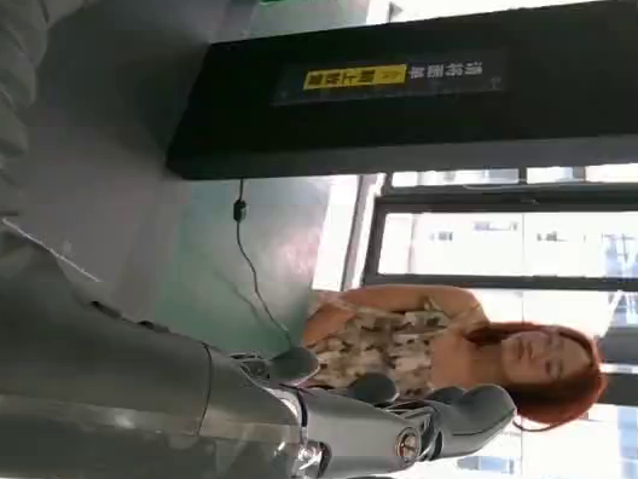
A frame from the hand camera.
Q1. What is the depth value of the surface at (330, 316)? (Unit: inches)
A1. Roughly 47.3 inches.

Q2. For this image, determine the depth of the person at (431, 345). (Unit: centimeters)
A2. Roughly 114.0 centimeters.

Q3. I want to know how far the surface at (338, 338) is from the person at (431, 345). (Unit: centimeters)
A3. Roughly 20.9 centimeters.

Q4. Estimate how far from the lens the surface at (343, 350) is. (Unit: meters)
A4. Roughly 1.174 meters.

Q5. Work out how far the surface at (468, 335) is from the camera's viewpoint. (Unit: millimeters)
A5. Roughly 1110 millimeters.

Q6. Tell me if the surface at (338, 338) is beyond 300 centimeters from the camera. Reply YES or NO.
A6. NO.

